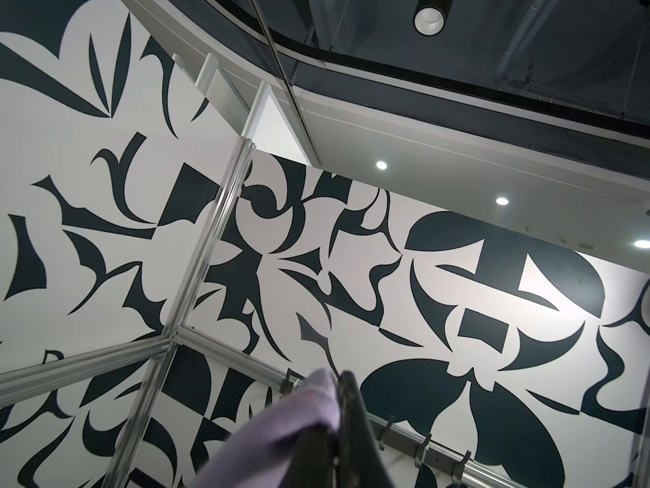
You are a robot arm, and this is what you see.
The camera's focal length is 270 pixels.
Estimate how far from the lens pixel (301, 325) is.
Roughly 66 cm
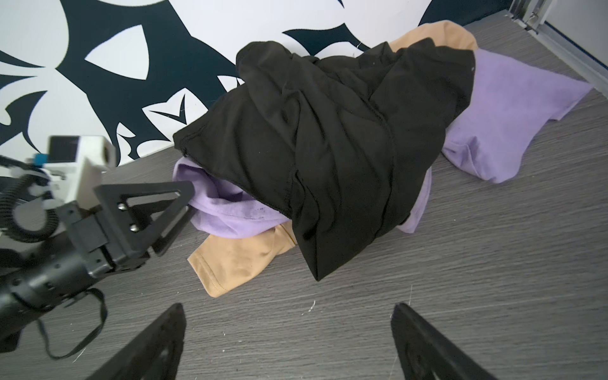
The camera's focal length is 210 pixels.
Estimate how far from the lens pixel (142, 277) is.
Roughly 32 cm
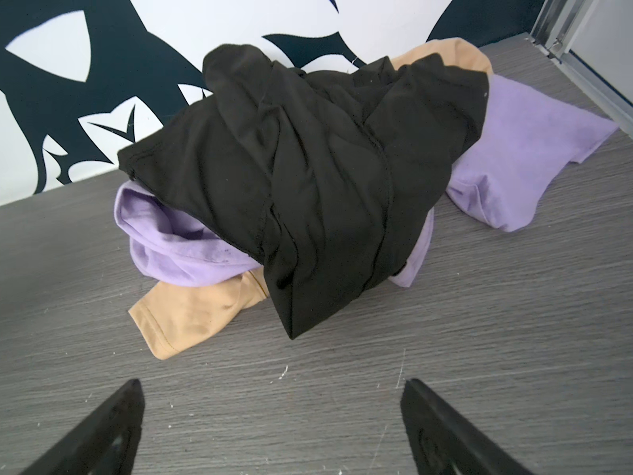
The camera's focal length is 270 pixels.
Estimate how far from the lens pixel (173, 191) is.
Roughly 23 cm
